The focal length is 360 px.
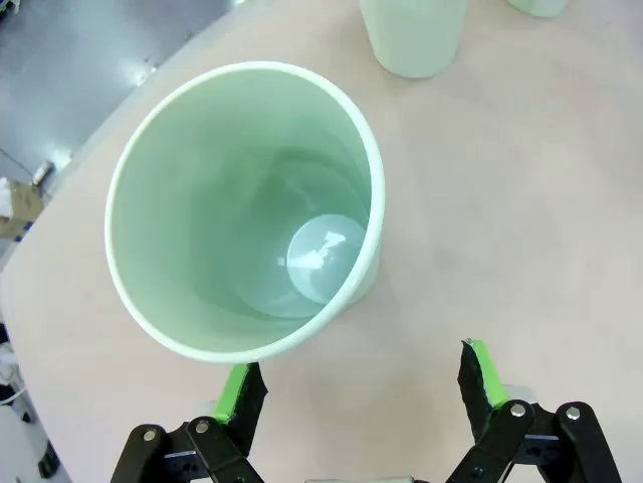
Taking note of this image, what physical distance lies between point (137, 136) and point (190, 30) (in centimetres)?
179.6

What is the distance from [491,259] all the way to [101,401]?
355mm

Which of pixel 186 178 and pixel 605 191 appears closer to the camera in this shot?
pixel 186 178

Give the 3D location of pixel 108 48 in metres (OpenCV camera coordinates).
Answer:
(-1.243, -1.142, 1.595)

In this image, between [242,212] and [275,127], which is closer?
[275,127]

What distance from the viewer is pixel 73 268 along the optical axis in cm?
30.1

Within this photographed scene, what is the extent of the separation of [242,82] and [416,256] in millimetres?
170

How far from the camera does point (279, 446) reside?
0.241 m

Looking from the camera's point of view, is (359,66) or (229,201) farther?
(359,66)

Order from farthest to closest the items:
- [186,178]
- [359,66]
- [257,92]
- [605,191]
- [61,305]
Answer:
[61,305], [359,66], [605,191], [186,178], [257,92]

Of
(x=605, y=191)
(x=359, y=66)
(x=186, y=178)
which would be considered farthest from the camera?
(x=359, y=66)

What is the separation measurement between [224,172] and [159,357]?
0.196m

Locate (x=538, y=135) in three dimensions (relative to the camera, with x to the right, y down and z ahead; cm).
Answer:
(15.8, -8.4, 22.9)

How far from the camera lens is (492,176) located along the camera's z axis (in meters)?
0.234

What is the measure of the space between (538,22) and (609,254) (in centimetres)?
20.6

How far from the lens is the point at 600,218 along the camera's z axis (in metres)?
0.213

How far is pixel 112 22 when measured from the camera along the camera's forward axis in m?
1.633

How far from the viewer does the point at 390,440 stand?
0.226 m

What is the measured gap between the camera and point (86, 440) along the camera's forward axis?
0.278 m

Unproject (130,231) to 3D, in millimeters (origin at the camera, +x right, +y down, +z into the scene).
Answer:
(-65, -6, 110)

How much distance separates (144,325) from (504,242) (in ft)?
0.724

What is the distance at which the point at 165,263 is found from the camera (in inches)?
4.94

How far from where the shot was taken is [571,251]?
21.6cm
